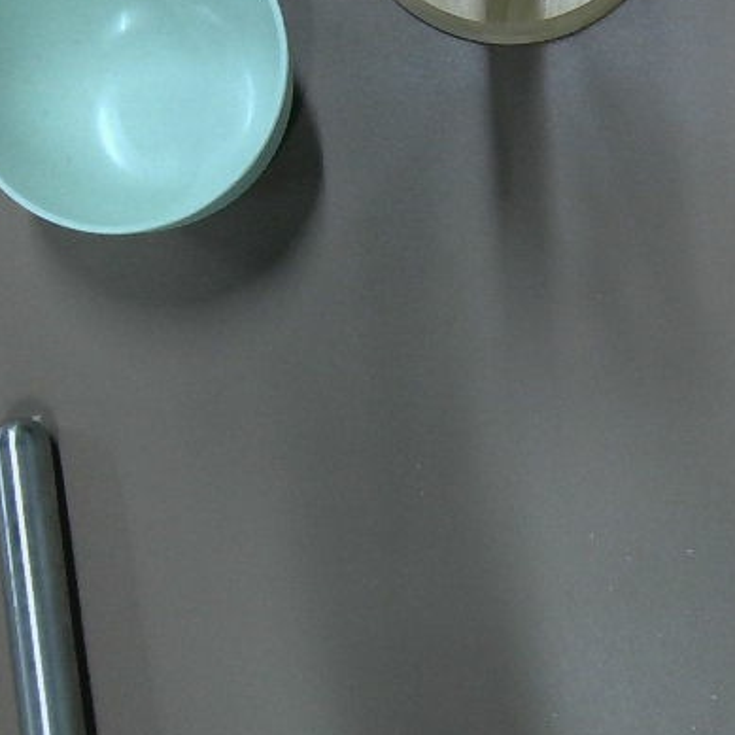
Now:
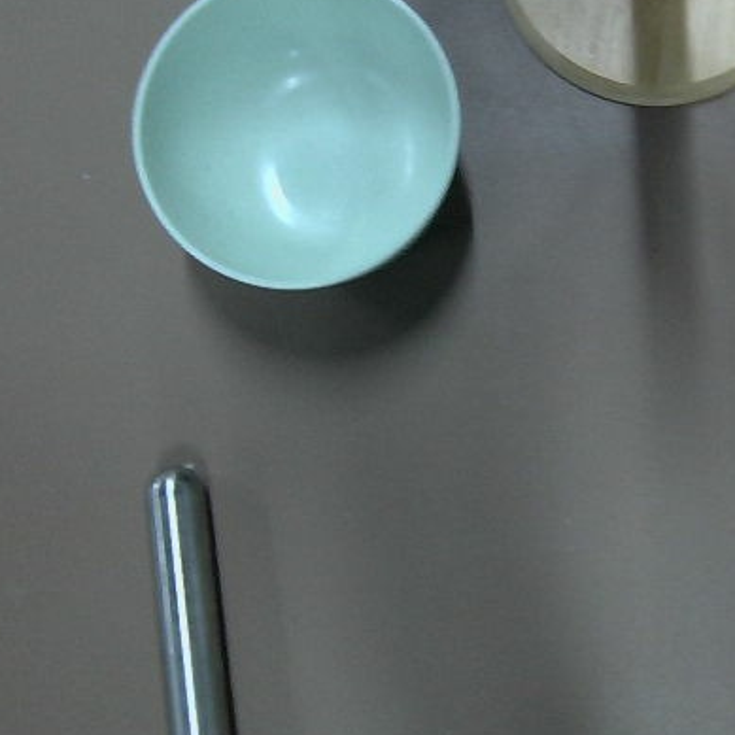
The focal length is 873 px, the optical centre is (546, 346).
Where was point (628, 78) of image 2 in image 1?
[477, 15]
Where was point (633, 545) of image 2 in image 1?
[487, 488]
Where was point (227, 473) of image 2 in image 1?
[76, 423]
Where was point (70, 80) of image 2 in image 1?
out of view
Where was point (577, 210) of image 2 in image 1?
[428, 152]
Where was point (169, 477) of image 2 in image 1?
[11, 427]
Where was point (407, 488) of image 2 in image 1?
[258, 436]
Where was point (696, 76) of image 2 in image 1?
[547, 13]
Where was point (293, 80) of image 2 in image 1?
[126, 19]
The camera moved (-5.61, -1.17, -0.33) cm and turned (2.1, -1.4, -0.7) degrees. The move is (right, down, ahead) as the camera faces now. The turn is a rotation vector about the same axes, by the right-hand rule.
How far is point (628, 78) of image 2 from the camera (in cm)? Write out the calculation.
In image 1: (477, 15)
Lens distortion: small
Corrected for the turn = (477, 15) rotated by (-2.1, 1.4, 0.7) degrees = (503, 51)
Disparity in x = 503 - 628 = -125 px
Pixels from centre = 503 - 546 = -43 px
Depth = (focal length · move right - pixels from centre · move ahead) / disparity = (873 · (-5.61) - (-43) · (-0.33)) / (-125) = (-4897.53 - 14.19) / (-125) = -4911.72 / (-125) = 39.3 cm
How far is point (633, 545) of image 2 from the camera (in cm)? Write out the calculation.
In image 1: (487, 488)
Lens distortion: small
Corrected for the turn = (487, 488) rotated by (-2.1, 1.4, 0.7) degrees = (506, 520)
Disparity in x = 506 - 633 = -127 px
Pixels from centre = 506 - 546 = -40 px
Depth = (focal length · move right - pixels from centre · move ahead) / disparity = (873 · (-5.61) - (-40) · (-0.33)) / (-127) = (-4897.53 - 13.2) / (-127) = -4910.73 / (-127) = 38.7 cm
